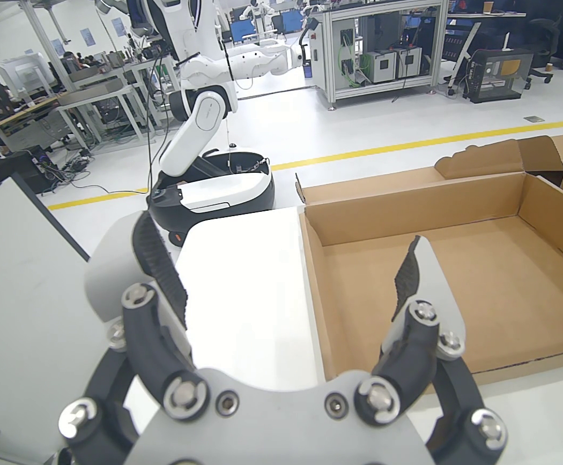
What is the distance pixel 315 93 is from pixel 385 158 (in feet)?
6.320

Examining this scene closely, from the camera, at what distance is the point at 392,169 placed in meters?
1.779

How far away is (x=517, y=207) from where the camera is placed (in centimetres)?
35.0

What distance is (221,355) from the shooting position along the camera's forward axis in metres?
0.296

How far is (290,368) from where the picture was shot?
0.275 metres

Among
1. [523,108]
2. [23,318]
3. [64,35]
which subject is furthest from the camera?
[64,35]

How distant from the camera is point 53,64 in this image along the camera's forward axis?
115.59 inches

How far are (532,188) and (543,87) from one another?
3518mm

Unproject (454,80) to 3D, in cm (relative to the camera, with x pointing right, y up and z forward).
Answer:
(183.7, 161.5, 257.6)

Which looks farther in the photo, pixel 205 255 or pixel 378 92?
pixel 378 92

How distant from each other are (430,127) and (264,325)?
2470 mm

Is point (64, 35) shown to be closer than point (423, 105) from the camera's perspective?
No

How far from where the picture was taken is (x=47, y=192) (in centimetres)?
256.4

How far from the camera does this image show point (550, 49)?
2.260m

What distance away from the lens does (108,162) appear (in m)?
2.806

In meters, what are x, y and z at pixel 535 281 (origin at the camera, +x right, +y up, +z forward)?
(0.290, -0.057, 0.276)

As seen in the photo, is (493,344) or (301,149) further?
(301,149)

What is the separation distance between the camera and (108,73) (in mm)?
2961

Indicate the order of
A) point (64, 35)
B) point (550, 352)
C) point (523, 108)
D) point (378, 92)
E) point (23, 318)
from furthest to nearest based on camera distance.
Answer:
point (64, 35), point (378, 92), point (523, 108), point (23, 318), point (550, 352)

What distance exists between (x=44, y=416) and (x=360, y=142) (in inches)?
90.62

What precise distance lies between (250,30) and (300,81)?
2020 mm

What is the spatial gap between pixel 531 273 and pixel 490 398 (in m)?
0.165

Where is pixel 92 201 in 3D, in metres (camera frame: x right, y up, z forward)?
(-1.684, 0.271, 2.219)
